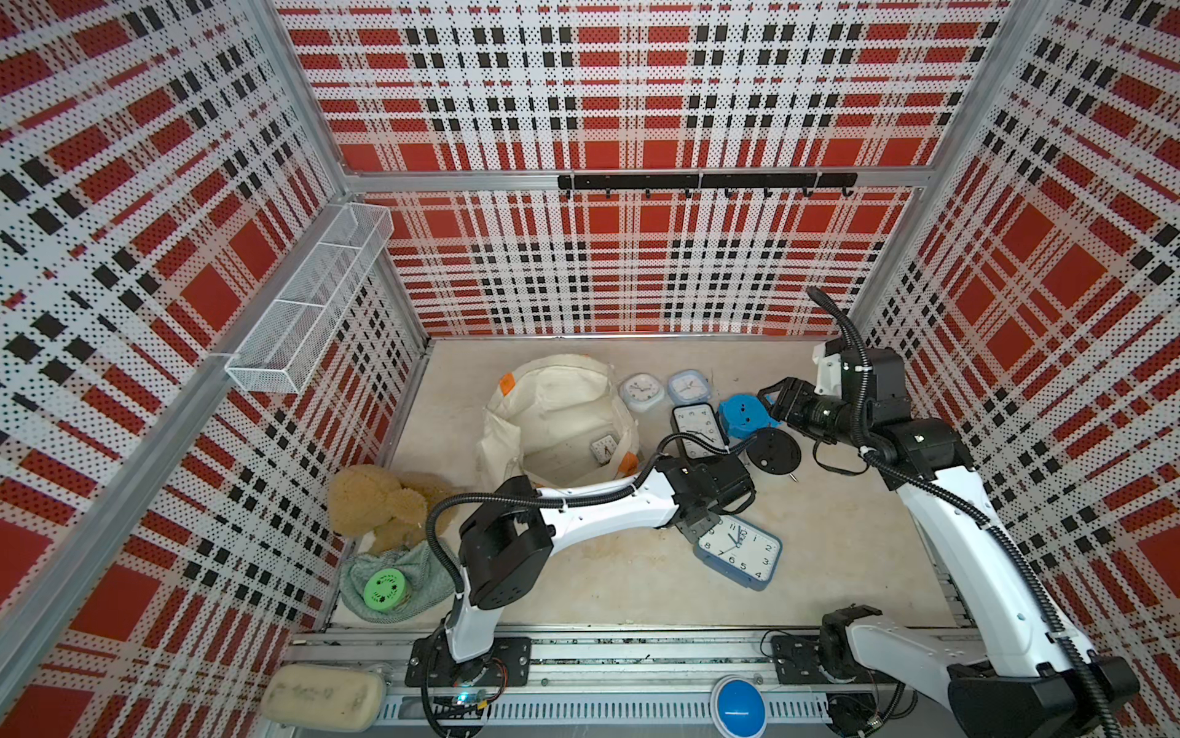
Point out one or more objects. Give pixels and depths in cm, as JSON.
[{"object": "white wire mesh shelf", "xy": [281, 353], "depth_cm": 69.4}, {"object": "blue round button", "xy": [737, 702], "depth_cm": 69.0}, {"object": "aluminium base rail", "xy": [579, 678], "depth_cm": 74.0}]
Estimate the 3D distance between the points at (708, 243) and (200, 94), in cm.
90.9
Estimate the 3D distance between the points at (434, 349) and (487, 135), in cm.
58.7
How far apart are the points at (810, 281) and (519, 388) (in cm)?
78.3
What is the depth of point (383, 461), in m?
1.04
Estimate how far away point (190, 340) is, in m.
0.60
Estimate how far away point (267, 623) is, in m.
0.72
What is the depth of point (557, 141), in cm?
86.8
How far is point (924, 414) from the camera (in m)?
0.98
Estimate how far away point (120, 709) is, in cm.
51.1
